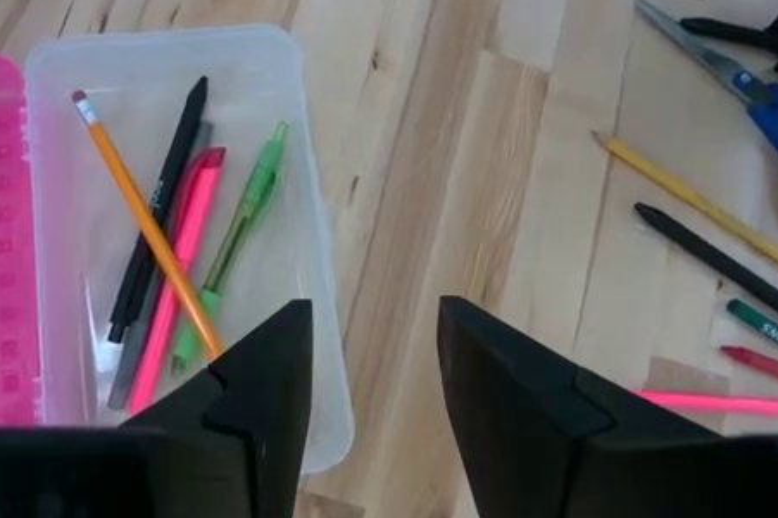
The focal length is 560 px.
Scanning the photo from right to left, which object comes up first: the dark green crayon seen at (744,311) or the orange pencil seen at (135,197)?
The dark green crayon
If the image's left-right axis were reversed, which side of the orange pencil seen at (135,197) would the dark green crayon seen at (744,311) be on: left or right?
Left
Reading the image from its top edge downward, does the dark green crayon seen at (744,311) come before the orange pencil seen at (135,197)?
No
